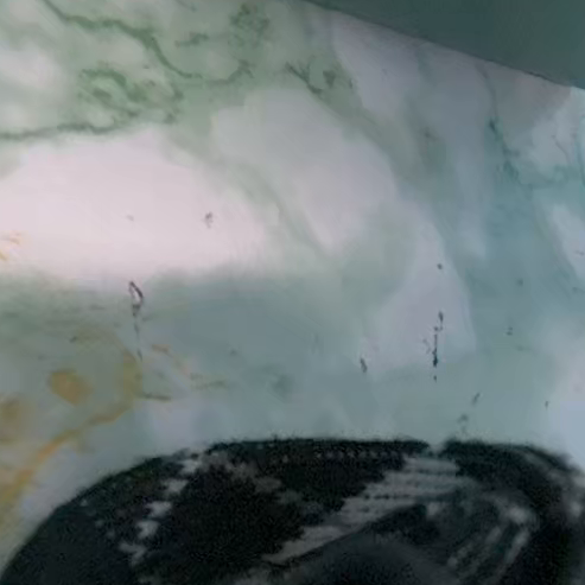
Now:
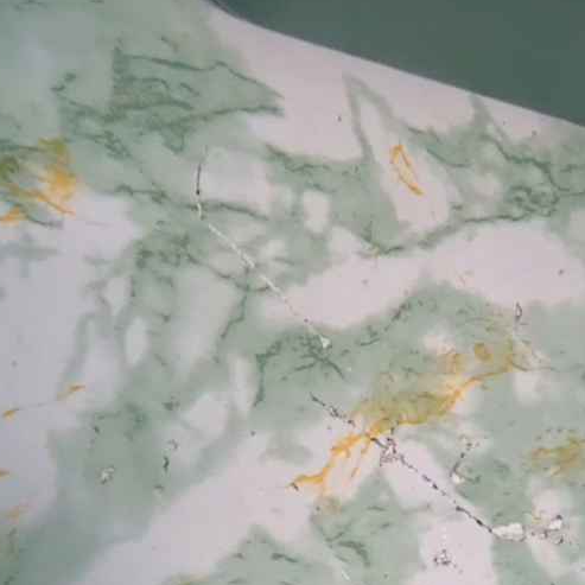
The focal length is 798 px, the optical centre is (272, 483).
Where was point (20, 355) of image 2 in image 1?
out of view
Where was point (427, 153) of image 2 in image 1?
out of view
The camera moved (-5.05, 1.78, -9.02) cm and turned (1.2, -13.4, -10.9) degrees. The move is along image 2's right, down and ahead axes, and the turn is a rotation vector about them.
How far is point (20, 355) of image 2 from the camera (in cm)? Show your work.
In image 1: out of view, so can't triangulate
Depth: about 14.0 cm
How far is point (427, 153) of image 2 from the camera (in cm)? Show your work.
In image 1: out of view, so can't triangulate
Depth: about 19.0 cm
